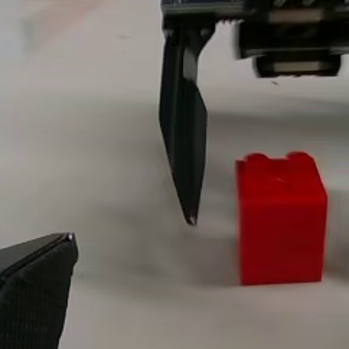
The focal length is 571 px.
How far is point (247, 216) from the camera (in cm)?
19.4
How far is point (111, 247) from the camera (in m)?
0.233
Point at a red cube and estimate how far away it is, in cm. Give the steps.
Pixel: (282, 221)
Edge pixels: (280, 158), (285, 283)
Size in the image = sqrt((285 - 280)^2 + (283 - 158)^2) = 125 px
True size: about 4.6 cm
Distance from the camera = focal length * true size / size in the image = 571 * 4.6 / 125 = 21.0 cm
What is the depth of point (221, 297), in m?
0.208
